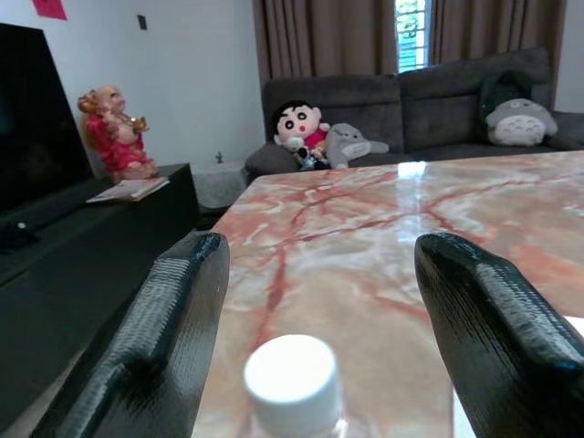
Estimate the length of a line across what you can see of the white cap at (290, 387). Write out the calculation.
Physical size ≈ 2.9 cm
Edges: (249, 395), (339, 379)
Size in the image = √((339 − 249)² + (395 − 379)²) = 91 px
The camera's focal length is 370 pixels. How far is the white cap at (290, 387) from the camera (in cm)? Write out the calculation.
Distance from the camera = focal length × physical size ÷ size in the image = 370 × 2.9 ÷ 91 = 11.8 cm
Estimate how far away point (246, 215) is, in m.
0.64
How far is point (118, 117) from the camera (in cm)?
163.8
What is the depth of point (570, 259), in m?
0.39
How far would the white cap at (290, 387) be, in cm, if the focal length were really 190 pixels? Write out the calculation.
Distance from the camera = focal length × physical size ÷ size in the image = 190 × 2.9 ÷ 91 = 6.1 cm
